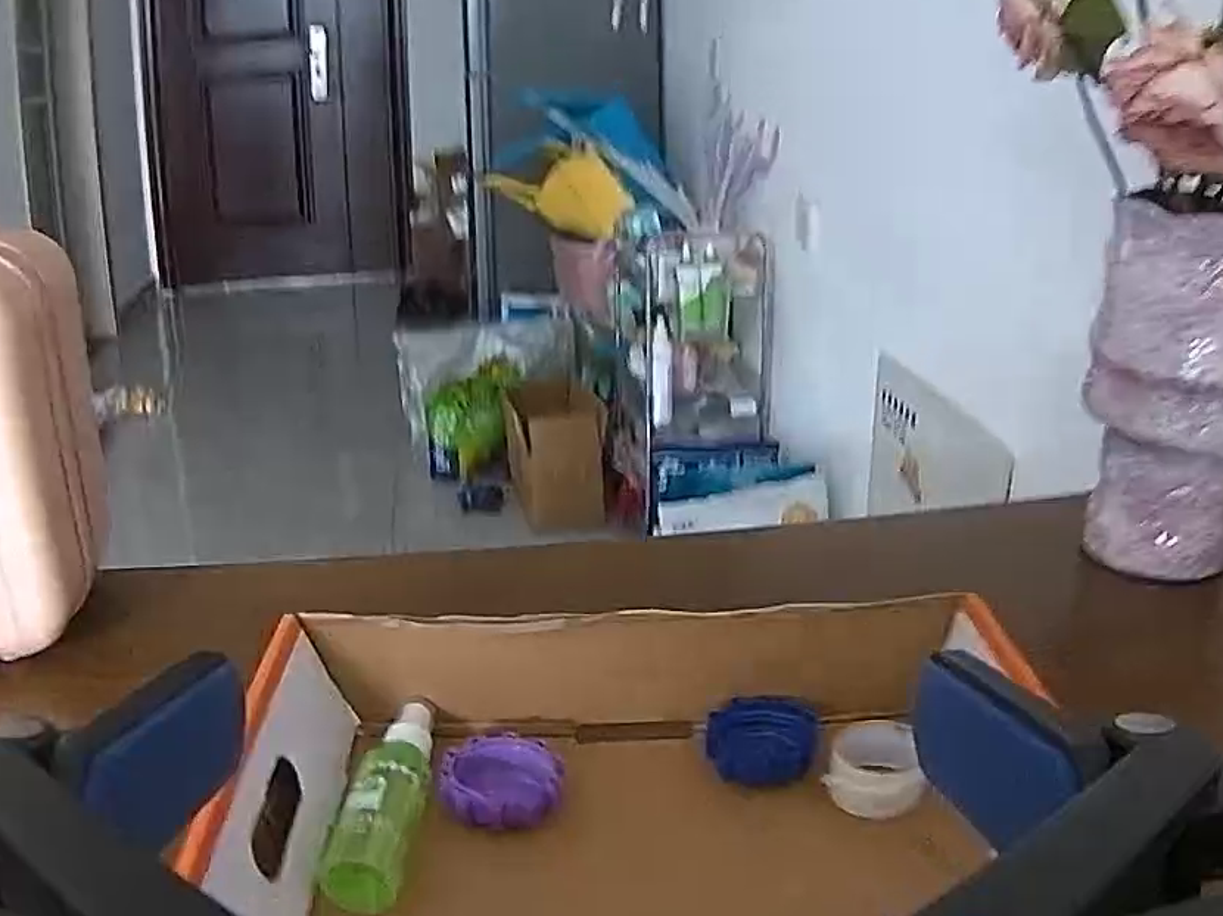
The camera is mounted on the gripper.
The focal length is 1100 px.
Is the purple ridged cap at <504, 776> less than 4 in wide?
Yes.

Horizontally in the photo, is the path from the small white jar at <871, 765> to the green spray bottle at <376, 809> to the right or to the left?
Left.

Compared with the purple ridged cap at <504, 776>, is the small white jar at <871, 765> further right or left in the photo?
Right.

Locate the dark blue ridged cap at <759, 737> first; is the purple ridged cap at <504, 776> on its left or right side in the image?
Left.

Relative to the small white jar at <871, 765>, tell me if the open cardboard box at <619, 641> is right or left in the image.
Left.

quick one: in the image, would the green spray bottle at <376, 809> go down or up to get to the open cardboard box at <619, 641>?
Up.

